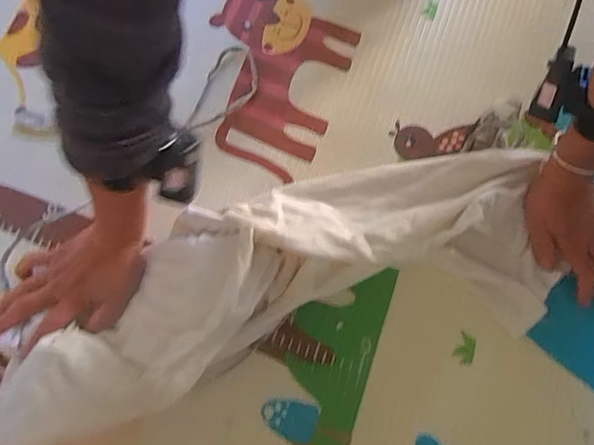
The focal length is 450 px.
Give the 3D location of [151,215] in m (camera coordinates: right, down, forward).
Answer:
(-0.155, -0.008, 0.494)

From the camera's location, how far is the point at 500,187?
19.54 inches

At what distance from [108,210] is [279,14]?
0.34 m

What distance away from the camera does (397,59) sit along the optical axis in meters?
0.58

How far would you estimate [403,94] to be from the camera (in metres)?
0.57

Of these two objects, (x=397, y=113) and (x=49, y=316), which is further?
(x=397, y=113)

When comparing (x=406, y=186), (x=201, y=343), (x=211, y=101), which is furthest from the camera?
(x=211, y=101)

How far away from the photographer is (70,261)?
1.630 ft

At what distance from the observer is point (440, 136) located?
54.6 cm

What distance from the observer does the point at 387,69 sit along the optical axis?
578 mm

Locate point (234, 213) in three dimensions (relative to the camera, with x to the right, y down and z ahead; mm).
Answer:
(-65, -11, 485)

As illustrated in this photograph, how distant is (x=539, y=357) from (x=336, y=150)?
0.32m

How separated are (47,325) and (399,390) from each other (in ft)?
1.21

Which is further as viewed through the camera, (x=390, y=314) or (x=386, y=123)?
(x=386, y=123)

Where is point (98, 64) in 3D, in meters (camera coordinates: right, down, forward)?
(-0.133, -0.108, 0.310)

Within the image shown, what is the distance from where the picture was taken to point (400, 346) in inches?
19.07

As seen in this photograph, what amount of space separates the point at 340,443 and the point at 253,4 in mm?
553

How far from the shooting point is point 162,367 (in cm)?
41.9

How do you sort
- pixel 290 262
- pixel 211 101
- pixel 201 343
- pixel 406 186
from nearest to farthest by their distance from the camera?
pixel 201 343
pixel 290 262
pixel 406 186
pixel 211 101

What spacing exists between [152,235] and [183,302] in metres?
0.10

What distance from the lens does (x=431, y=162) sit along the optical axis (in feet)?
1.72

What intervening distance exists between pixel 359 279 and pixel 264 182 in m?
0.17

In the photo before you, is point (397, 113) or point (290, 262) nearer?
point (290, 262)
